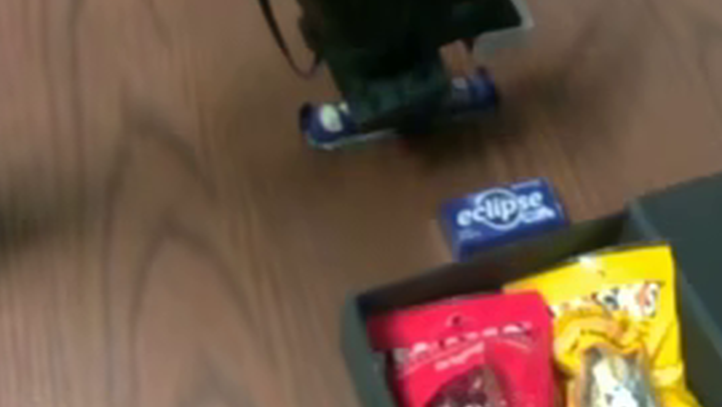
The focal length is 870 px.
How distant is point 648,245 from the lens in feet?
1.631

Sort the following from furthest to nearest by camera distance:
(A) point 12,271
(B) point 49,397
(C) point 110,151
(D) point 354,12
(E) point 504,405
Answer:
(C) point 110,151 > (A) point 12,271 > (B) point 49,397 > (D) point 354,12 > (E) point 504,405

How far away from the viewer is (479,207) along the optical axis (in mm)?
573

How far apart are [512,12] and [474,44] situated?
0.031 meters

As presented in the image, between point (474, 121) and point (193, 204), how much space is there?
0.210 meters

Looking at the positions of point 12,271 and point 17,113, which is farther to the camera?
point 17,113

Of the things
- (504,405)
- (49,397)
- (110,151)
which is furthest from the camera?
(110,151)

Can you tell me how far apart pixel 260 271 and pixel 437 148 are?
156 mm

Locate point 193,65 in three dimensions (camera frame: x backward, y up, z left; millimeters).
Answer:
(-663, 102, 120)

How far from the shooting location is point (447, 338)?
481 millimetres

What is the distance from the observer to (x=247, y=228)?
58.5 centimetres

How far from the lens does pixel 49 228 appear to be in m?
0.581

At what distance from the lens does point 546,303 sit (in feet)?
1.660

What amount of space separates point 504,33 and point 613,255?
15.7 centimetres

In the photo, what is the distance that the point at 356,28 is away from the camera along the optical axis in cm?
49.3

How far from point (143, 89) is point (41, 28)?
0.097 metres

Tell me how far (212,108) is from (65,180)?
4.30 inches

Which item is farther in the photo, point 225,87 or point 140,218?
point 225,87

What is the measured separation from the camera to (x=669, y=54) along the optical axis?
0.694m

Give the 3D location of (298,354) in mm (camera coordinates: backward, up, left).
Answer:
(-538, -91, 35)

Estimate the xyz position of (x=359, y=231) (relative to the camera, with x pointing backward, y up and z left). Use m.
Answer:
(-0.588, -0.019, -0.002)

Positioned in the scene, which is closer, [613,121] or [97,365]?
[97,365]

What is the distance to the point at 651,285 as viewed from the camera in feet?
1.605
